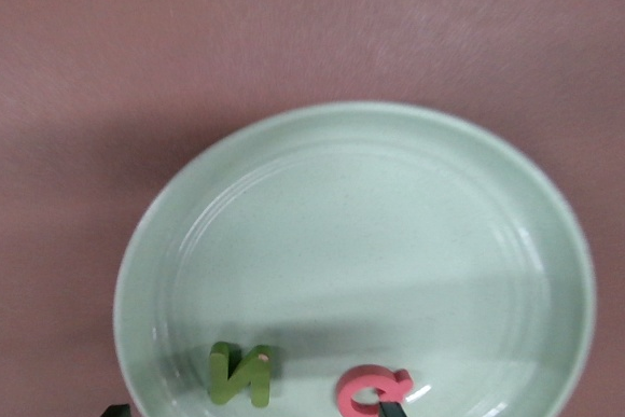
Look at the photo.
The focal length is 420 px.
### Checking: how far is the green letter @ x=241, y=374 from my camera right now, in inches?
about 7.7 in

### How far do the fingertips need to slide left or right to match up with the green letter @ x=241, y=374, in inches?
left by 0.3 in

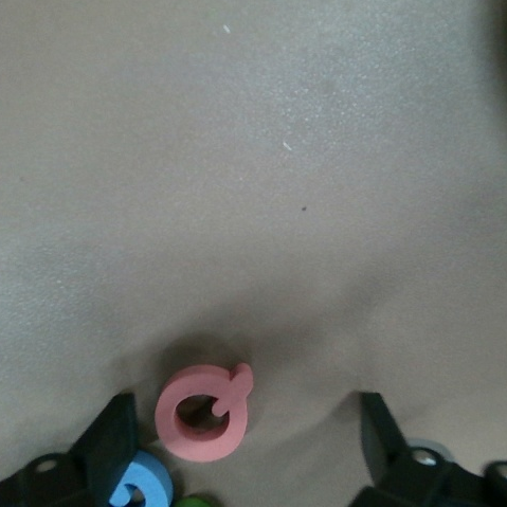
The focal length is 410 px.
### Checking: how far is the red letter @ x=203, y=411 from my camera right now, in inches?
about 5.8 in

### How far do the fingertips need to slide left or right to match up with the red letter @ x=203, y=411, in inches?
left by 0.6 in

